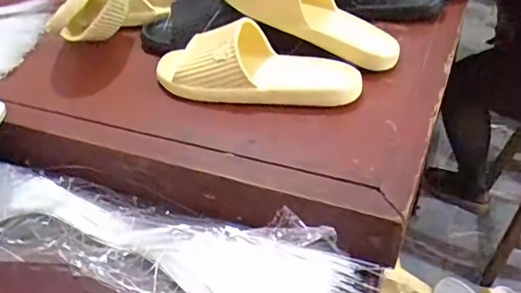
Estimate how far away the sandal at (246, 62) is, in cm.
59.1
